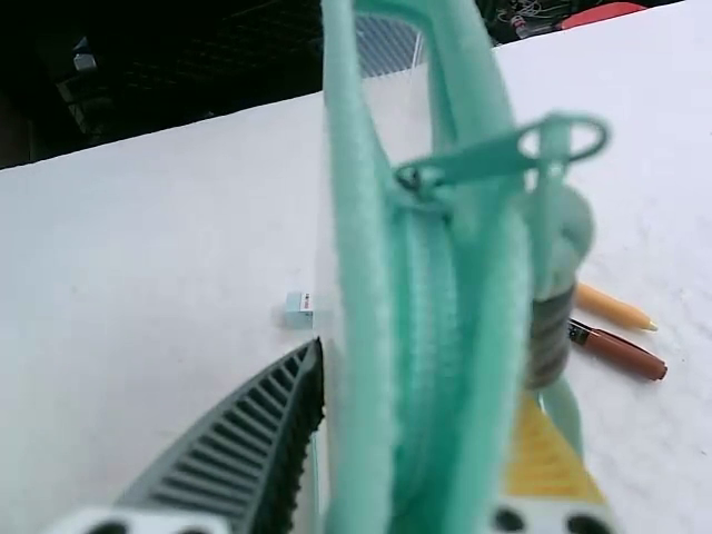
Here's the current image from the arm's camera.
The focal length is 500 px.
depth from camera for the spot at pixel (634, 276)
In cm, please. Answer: about 31 cm
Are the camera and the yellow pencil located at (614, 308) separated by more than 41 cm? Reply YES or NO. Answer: NO
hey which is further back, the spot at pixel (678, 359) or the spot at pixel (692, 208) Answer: the spot at pixel (692, 208)
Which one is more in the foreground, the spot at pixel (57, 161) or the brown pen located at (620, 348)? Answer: the brown pen located at (620, 348)
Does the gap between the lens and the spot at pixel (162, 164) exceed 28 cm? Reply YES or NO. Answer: YES
